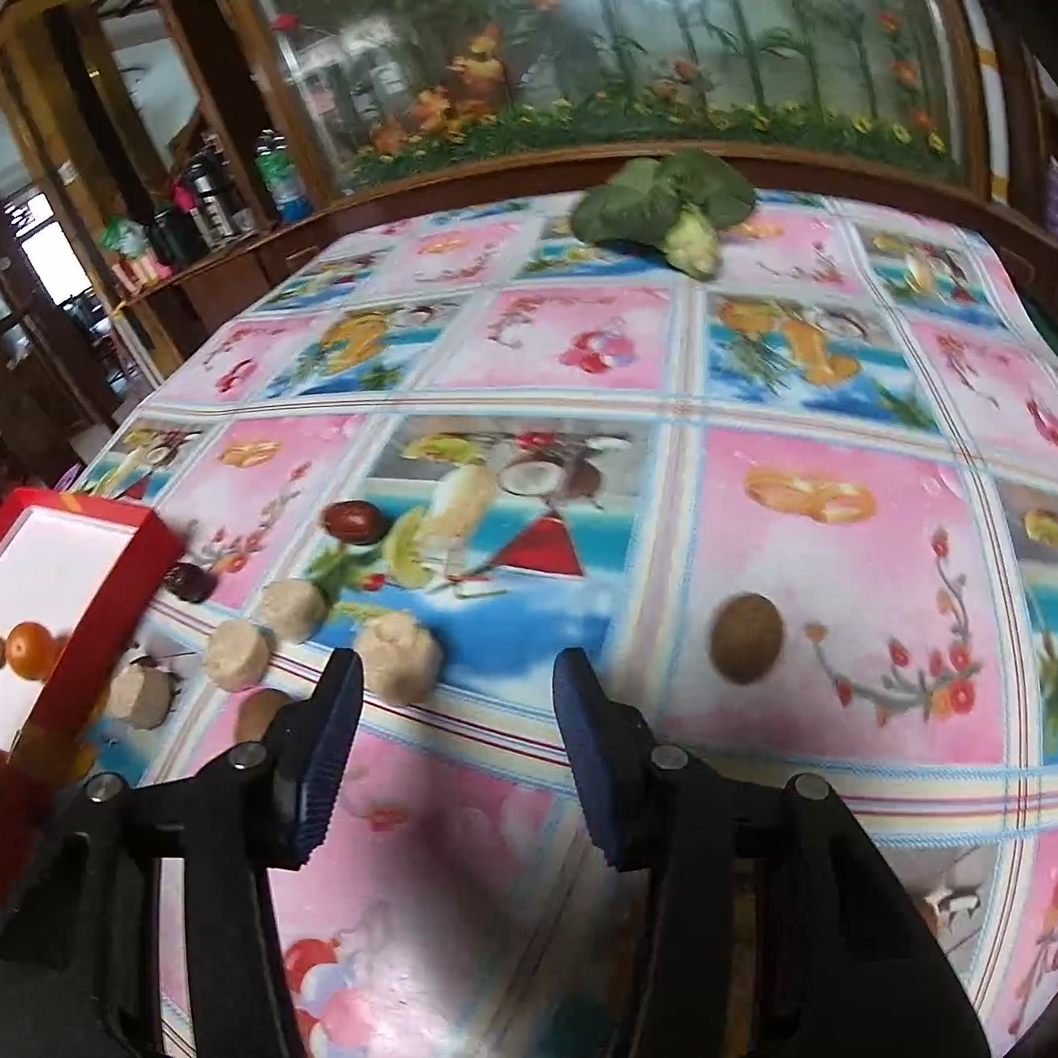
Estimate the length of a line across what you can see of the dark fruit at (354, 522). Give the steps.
Real size: about 2.7 cm
Edges: (322, 522), (389, 522)
Apparent size = 389 - 322 = 67 px
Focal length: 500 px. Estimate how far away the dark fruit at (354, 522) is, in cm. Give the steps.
Distance from the camera = focal length * real size / apparent size = 500 * 2.7 / 67 = 20.1 cm
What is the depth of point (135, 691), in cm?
15.2
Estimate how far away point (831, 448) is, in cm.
15.2
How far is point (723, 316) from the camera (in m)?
0.227
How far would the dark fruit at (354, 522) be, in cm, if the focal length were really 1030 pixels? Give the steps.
Distance from the camera = focal length * real size / apparent size = 1030 * 2.7 / 67 = 41.5 cm
